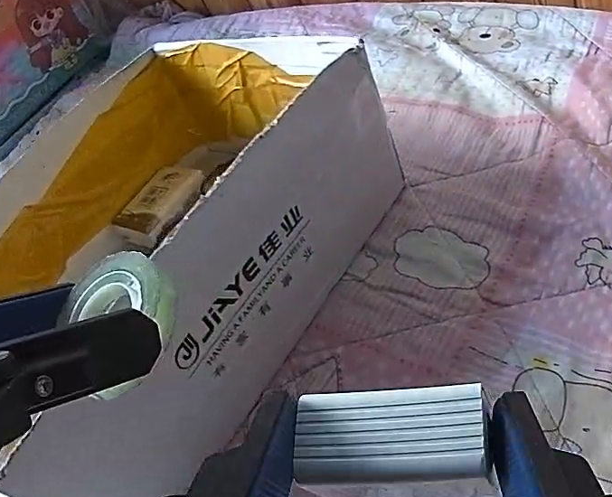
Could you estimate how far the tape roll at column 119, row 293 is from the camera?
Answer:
17.1 centimetres
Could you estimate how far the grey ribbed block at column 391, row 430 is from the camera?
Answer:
11.2 centimetres
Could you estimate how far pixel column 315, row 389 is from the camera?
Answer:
30.6 centimetres
